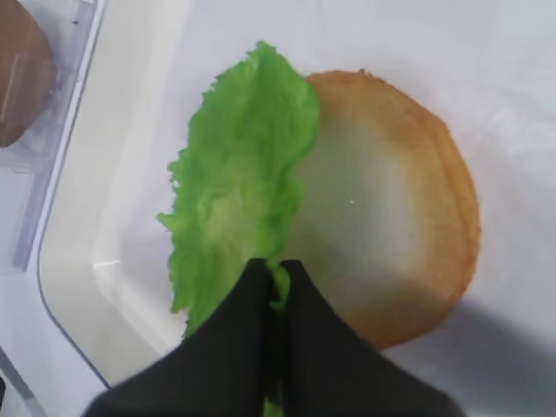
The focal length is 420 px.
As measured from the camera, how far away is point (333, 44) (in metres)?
0.15

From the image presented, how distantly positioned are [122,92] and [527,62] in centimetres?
17.0

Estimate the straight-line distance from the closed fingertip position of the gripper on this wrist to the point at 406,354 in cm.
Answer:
5.2

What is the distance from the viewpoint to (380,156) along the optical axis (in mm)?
124

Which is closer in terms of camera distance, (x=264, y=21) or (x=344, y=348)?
(x=344, y=348)

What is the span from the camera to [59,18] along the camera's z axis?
25.4cm

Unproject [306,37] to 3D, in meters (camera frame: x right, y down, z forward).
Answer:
(0.009, -0.058, 0.157)

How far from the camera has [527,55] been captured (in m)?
0.12

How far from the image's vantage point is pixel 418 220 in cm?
11.9

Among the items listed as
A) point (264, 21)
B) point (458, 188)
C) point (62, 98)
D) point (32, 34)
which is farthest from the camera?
point (62, 98)

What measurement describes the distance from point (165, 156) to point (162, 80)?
0.04 m

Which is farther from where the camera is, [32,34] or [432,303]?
[32,34]

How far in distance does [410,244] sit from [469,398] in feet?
0.17

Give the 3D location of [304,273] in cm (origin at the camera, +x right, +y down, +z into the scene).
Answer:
(0.6, 2.0, 10.8)

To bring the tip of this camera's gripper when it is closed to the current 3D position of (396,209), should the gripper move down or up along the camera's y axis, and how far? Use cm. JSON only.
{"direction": "up", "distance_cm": 2.1}

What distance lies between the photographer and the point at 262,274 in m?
0.11

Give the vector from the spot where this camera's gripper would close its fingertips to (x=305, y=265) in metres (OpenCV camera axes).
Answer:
(0.009, -0.002, 0.016)

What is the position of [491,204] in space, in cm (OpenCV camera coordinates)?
(6.1, 0.3, 12.4)

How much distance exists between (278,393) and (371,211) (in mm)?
56

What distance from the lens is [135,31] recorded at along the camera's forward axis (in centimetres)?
19.6

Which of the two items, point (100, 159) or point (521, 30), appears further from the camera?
point (100, 159)

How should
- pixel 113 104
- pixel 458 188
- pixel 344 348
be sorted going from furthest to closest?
pixel 113 104 → pixel 458 188 → pixel 344 348

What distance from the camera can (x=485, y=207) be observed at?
4.91 inches

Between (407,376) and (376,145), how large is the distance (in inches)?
2.91

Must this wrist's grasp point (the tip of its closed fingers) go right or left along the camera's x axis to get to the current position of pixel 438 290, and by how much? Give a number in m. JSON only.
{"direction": "right", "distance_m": 0.044}

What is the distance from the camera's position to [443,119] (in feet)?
0.43

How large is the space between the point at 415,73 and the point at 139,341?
17.7 centimetres
